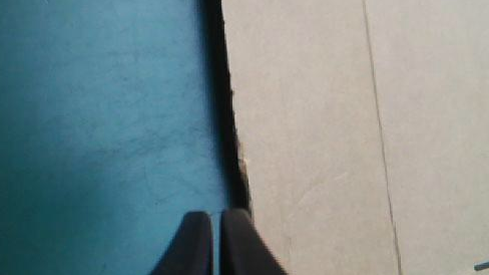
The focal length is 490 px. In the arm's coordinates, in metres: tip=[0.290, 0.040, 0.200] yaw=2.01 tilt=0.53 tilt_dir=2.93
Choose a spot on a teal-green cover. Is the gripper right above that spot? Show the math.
Teal-green cover: pixel (47, 101)
Where the gripper would land: (129, 196)
Offset right in the picture: about -0.037 m
Offset up in the picture: about 0.046 m
Picture right, in the arm's axes = (cos(yaw), sin(yaw)) = (cos(2.01), sin(2.01)) = (-0.425, 0.905)
Picture up, in the arm's axes = (-sin(yaw), cos(yaw)) = (-0.905, -0.425)
Move = offset right * picture right + offset up * picture up = -0.037 * (-0.425, 0.905) + 0.046 * (-0.905, -0.425) = (-0.026, -0.053) m
New position = tip + move = (0.290, 0.040) + (-0.026, -0.053) = (0.264, -0.013) m
Distance to move = sqrt((-0.026)^2 + (-0.053)^2) = 0.059 m
Lined up (within 0.02 m)? 0.059 >= 0.02, so no
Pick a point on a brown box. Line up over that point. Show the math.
Brown box: pixel (377, 81)
Where the gripper would land: (129, 196)
Offset right in the picture: about 0.148 m
Offset up in the picture: about 0.058 m
Picture right, in the arm's axes = (cos(yaw), sin(yaw)) = (cos(2.01), sin(2.01)) = (-0.425, 0.905)
Picture up, in the arm's axes = (-sin(yaw), cos(yaw)) = (-0.905, -0.425)
Move = offset right * picture right + offset up * picture up = 0.148 * (-0.425, 0.905) + 0.058 * (-0.905, -0.425) = (-0.115, 0.109) m
New position = tip + move = (0.290, 0.040) + (-0.115, 0.109) = (0.175, 0.149) m
Distance to move = sqrt((-0.115)^2 + 0.109^2) = 0.158 m
Already lined up (within 0.02 m)? 0.158 >= 0.02, so no
